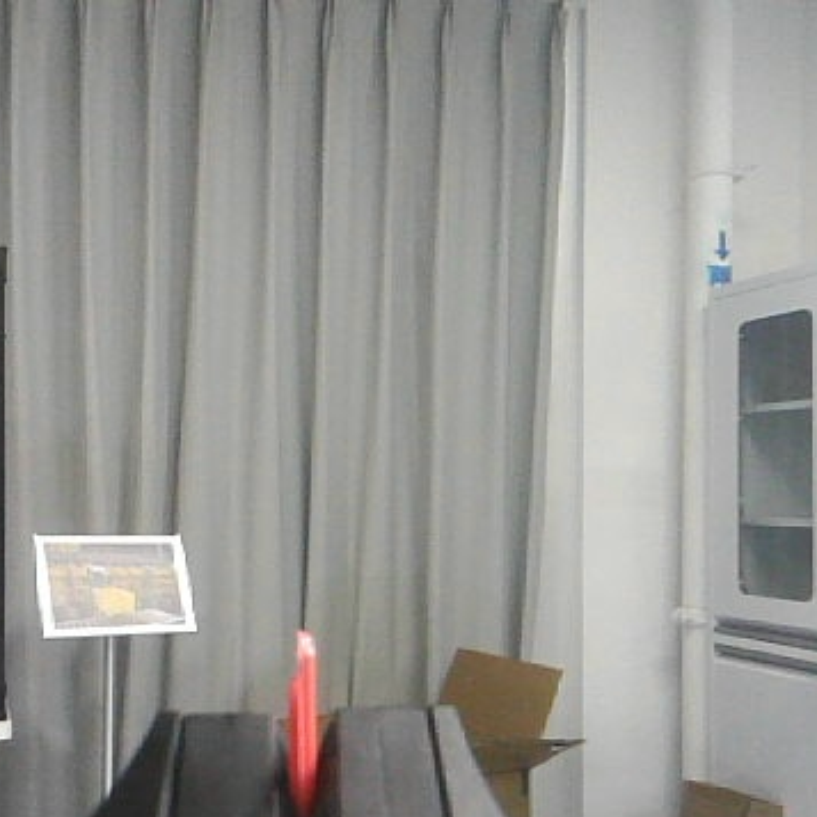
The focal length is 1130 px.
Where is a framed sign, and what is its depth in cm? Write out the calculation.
Location: (108, 584)
Edges: (37, 587), (187, 581)
Apparent size = sqrt((187 - 37)^2 + (587 - 581)^2) = 150 px
True size ≈ 28.8 cm
Distance = focal length * true size / apparent size = 1130 * 28.8 / 150 = 217.0 cm
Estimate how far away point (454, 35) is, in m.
2.838
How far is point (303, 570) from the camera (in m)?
2.802
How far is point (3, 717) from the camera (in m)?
1.851
